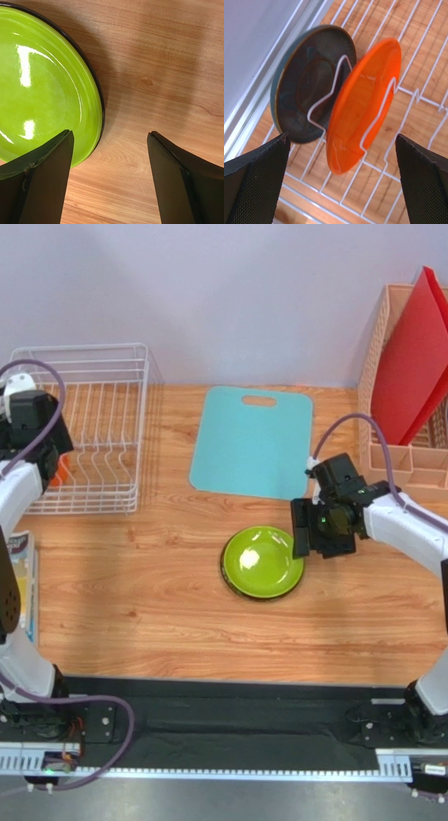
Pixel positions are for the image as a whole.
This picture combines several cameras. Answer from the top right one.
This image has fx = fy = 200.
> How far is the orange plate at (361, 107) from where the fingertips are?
Distance from the claw tips to the orange plate at (361, 107) is estimated at 0.071 m.
